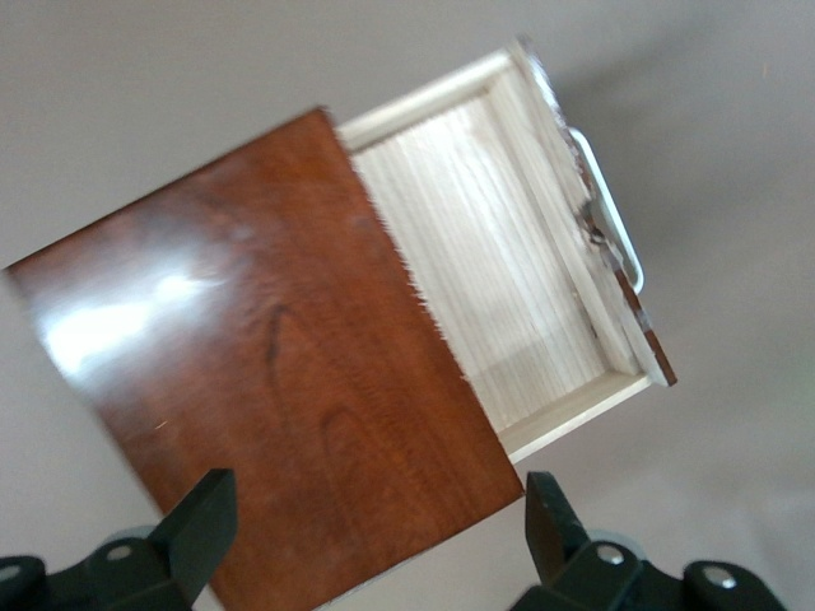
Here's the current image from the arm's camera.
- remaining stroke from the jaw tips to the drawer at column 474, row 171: 334 mm
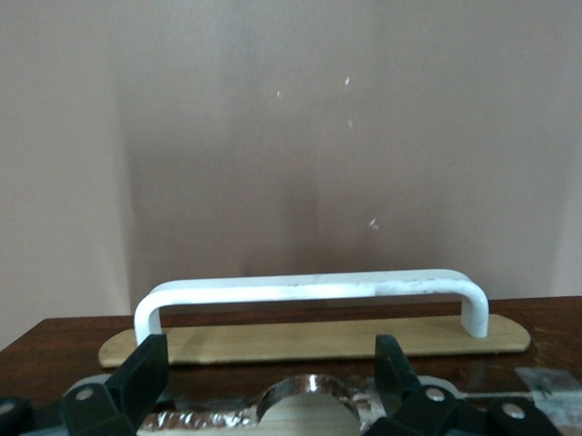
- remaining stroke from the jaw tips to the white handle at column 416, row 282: 10 mm
